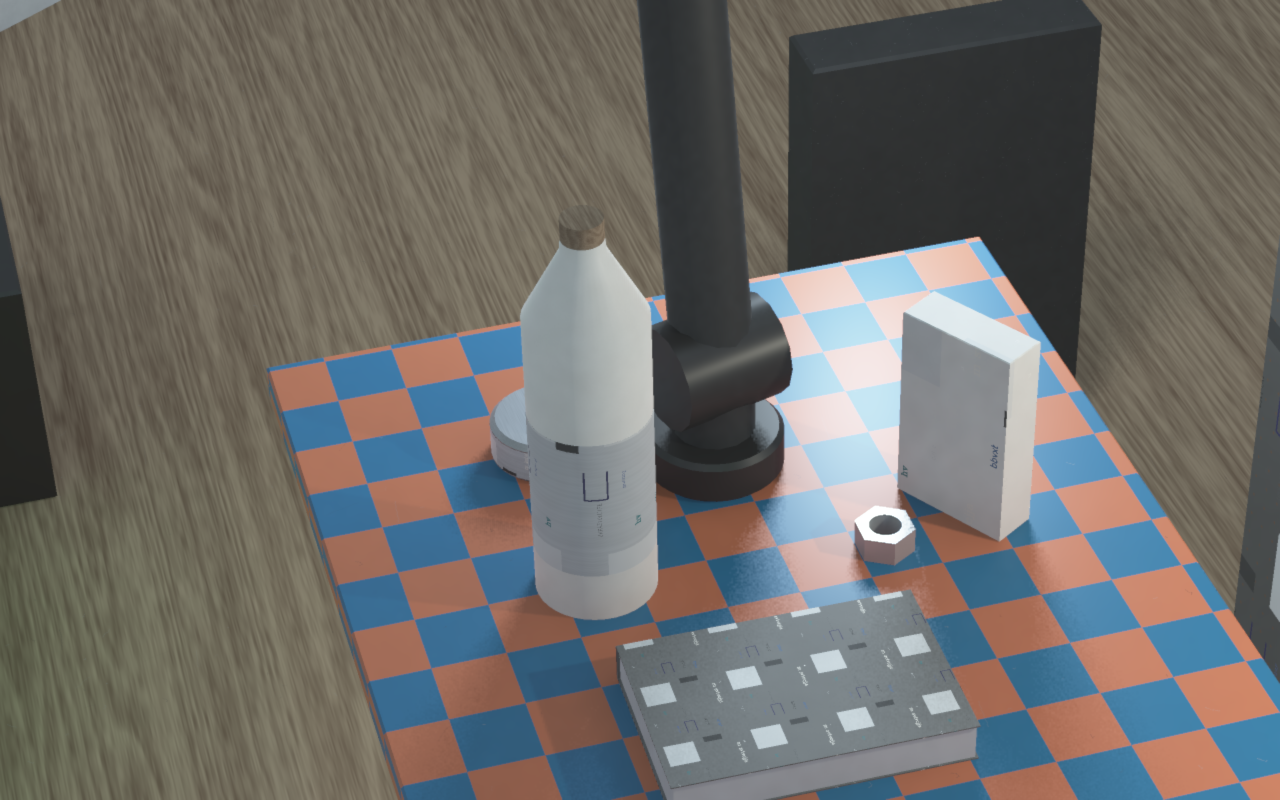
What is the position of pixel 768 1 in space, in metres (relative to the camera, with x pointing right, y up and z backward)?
(0.196, 0.606, -4.716)

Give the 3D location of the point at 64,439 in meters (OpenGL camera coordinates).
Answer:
(-0.721, -0.050, -3.884)

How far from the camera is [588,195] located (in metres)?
4.300

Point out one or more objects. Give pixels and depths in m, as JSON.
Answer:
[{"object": "bottle", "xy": [590, 427], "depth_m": 2.082}, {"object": "book", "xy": [797, 702], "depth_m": 2.068}]

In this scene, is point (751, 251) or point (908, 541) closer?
point (908, 541)

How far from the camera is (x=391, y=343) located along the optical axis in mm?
4031

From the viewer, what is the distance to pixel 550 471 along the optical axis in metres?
2.116

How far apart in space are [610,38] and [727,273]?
8.139 feet

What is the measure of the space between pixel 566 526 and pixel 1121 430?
1828 mm

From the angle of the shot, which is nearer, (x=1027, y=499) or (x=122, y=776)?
(x=1027, y=499)

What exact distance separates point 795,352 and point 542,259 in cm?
176.8

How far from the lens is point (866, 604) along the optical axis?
84.47 inches

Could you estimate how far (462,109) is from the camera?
14.726 ft

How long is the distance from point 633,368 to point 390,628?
275 millimetres

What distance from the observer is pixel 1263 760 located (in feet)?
6.745

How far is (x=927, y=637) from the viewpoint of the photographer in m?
2.117

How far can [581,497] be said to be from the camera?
2119 mm

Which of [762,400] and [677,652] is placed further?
[762,400]
